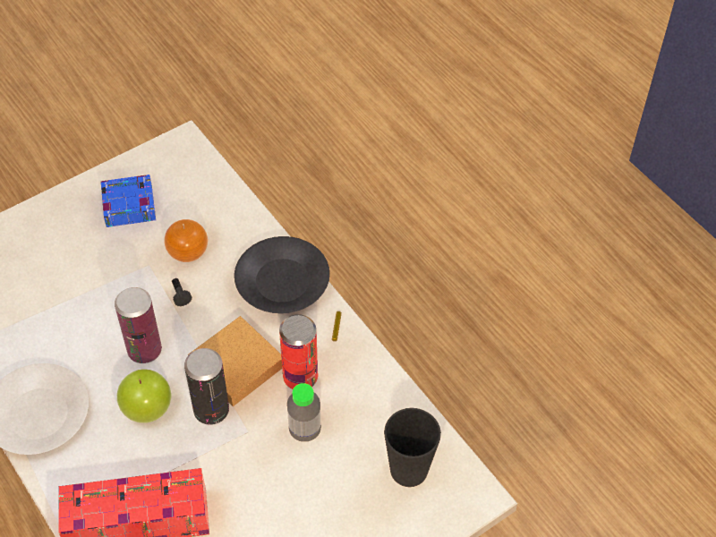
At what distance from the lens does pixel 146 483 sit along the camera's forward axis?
165.1cm

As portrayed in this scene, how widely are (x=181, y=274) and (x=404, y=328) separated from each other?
0.819 m

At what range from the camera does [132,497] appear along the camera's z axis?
1639mm

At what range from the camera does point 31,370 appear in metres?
1.816

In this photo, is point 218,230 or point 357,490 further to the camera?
point 218,230

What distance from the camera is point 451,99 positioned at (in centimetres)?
307.1

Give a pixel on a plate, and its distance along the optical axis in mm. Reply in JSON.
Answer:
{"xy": [40, 408], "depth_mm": 1793}

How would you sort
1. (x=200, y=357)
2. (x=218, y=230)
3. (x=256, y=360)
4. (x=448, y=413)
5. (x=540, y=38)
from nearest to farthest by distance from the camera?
1. (x=200, y=357)
2. (x=256, y=360)
3. (x=218, y=230)
4. (x=448, y=413)
5. (x=540, y=38)

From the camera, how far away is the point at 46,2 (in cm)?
327.3

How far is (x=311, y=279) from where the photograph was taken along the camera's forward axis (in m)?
1.937

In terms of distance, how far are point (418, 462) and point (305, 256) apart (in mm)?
451

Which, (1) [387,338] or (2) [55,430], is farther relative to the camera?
(1) [387,338]

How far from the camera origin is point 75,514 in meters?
1.624

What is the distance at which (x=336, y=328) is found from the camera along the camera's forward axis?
188.0 centimetres

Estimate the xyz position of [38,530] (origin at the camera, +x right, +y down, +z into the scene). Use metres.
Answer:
(-0.626, 0.512, 2.371)

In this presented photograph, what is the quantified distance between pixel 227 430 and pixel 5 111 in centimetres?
156.5

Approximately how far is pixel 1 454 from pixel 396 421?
1.117 metres

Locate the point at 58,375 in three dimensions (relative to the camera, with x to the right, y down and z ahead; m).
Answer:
(-0.448, 0.160, 1.814)

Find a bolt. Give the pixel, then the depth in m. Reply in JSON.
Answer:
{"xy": [181, 294], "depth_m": 1.890}
